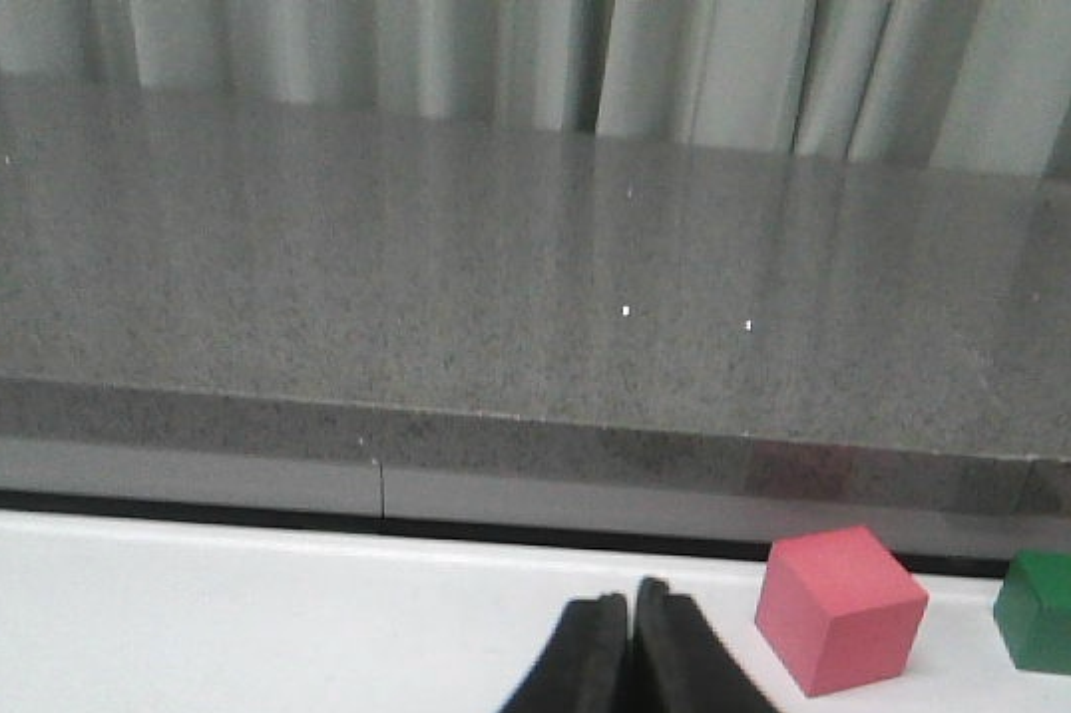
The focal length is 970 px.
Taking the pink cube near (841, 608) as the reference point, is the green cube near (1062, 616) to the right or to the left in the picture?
Right.
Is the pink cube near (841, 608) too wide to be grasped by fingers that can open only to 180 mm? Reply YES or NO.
NO.
